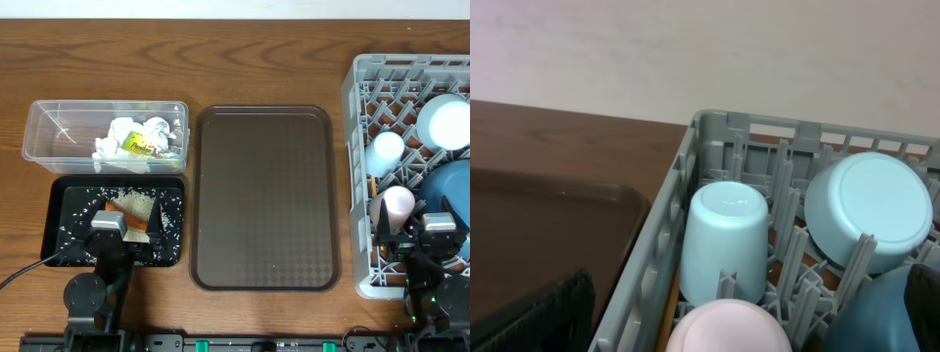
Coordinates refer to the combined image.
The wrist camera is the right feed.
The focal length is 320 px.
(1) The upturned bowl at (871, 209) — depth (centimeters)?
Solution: approx. 27.8 cm
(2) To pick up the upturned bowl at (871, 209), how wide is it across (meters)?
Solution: approx. 0.113 m
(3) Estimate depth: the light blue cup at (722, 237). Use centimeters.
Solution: approx. 21.8 cm
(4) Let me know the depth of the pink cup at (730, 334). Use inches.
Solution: approx. 5.8 in
